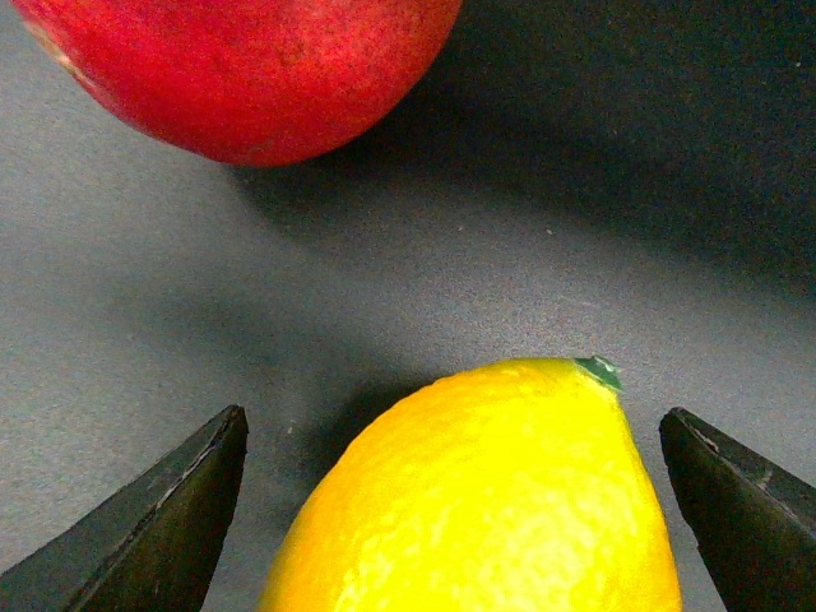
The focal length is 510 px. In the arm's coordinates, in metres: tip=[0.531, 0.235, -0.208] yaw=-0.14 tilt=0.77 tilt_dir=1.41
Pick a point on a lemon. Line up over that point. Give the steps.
Lemon: pixel (485, 499)
Spot straight below the gripper: (448, 426)
Offset right in the picture ≈ 0.001 m
Offset up in the picture ≈ -0.010 m
Picture right, in the arm's axes = (cos(yaw), sin(yaw)) = (cos(-0.14), sin(-0.14)) = (0.990, -0.140)
Picture up, in the arm's axes = (-sin(yaw), cos(yaw)) = (0.140, 0.990)
Move = offset right × picture right + offset up × picture up = 0.001 × (0.990, -0.140) + (-0.010) × (0.140, 0.990) = (0.000, -0.010) m
Target = tip + move = (0.531, 0.235) + (0.000, -0.010) = (0.531, 0.225) m
Length of the move = √(0.000² + (-0.010)²) = 0.010 m
Lined up already (within 0.02 m)? 0.010 < 0.02, so yes
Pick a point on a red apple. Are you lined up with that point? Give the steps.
Red apple: pixel (244, 65)
Spot straight below the gripper: (448, 426)
Offset right in the picture ≈ -0.033 m
Offset up in the picture ≈ 0.048 m
Picture right, in the arm's axes = (cos(yaw), sin(yaw)) = (cos(-0.14), sin(-0.14)) = (0.990, -0.140)
Picture up, in the arm's axes = (-sin(yaw), cos(yaw)) = (0.140, 0.990)
Move = offset right × picture right + offset up × picture up = -0.033 × (0.990, -0.140) + 0.048 × (0.140, 0.990) = (-0.026, 0.052) m
Target = tip + move = (0.531, 0.235) + (-0.026, 0.052) = (0.505, 0.287) m
Length of the move = √((-0.026)² + 0.052²) = 0.058 m
Lined up (within 0.02 m)? 0.058 ≥ 0.02, so no
